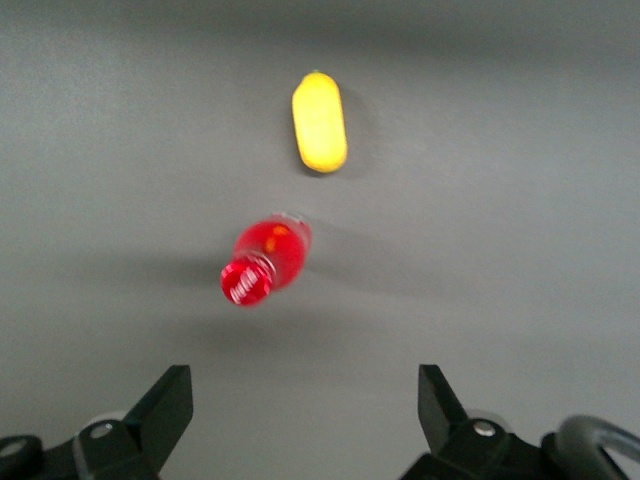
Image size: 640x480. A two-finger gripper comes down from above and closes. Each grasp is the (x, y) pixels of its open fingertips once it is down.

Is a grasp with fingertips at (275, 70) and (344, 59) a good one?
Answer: No

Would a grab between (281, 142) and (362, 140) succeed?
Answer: Yes

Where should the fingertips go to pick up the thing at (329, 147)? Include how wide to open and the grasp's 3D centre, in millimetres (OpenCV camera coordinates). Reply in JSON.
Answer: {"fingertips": [[285, 131], [353, 120]], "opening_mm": 63, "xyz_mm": [-5, -105, 352]}

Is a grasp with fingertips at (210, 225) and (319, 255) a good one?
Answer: No

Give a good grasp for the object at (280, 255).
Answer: [[239, 220], [286, 314]]

